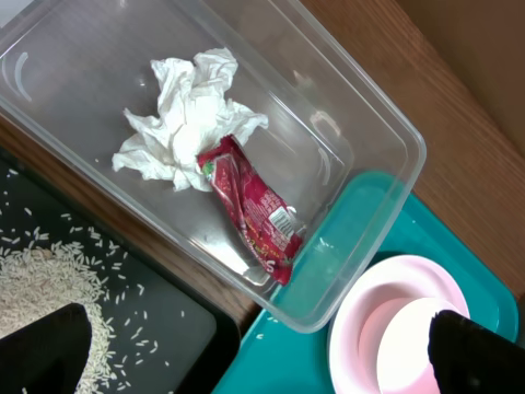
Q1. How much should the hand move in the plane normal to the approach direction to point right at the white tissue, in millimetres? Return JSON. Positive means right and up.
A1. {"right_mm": -63, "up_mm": 6}

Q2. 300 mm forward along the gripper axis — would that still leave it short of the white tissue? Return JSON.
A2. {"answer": false}

